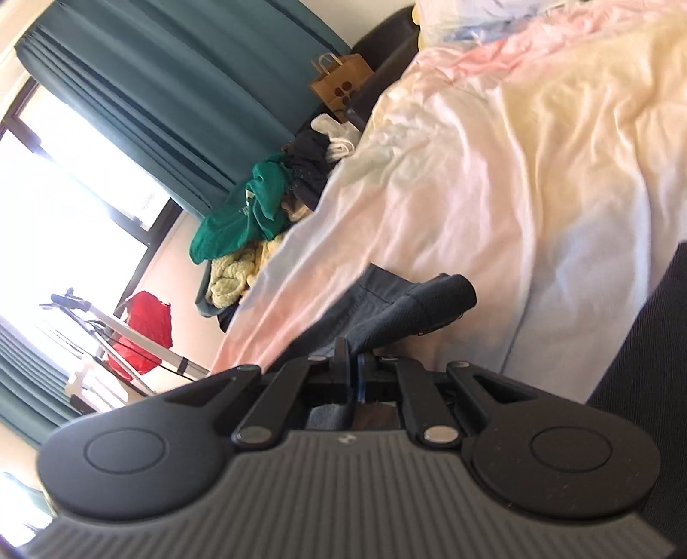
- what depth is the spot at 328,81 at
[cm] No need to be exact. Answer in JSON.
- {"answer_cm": 137}
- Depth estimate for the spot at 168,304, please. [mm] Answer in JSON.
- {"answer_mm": 1165}
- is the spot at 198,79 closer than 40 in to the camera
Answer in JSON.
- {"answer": false}
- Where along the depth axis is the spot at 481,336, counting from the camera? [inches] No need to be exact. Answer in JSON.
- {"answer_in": 9}
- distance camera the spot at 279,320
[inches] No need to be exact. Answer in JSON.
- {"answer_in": 17}
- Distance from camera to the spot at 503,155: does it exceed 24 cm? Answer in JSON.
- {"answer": true}
